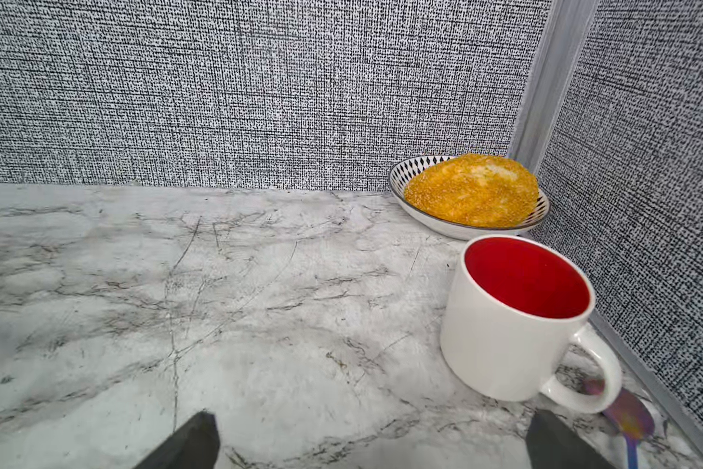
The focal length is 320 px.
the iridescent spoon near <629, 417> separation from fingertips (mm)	227
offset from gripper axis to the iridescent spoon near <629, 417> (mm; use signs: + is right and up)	177, -111
